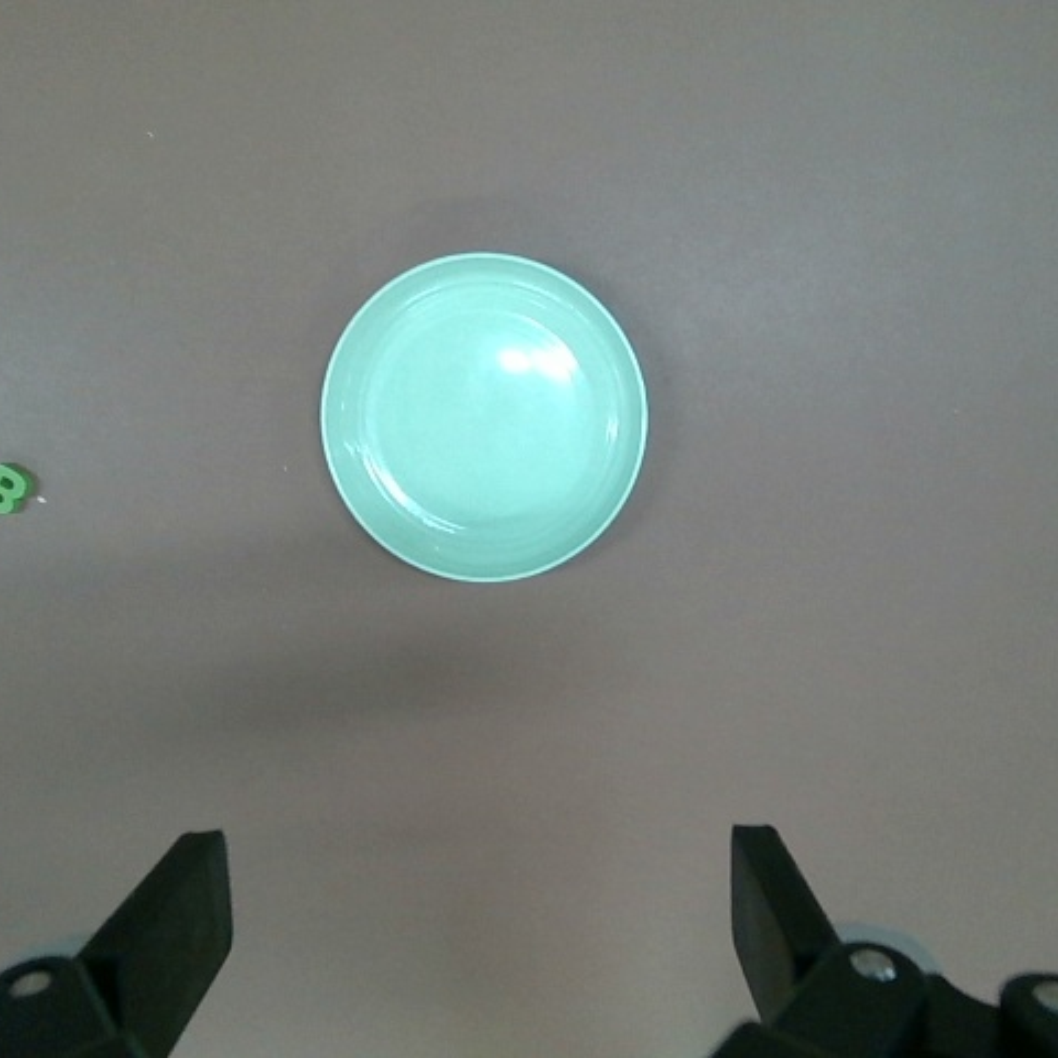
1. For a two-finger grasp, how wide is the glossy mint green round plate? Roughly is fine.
20cm
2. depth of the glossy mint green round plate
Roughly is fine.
53cm
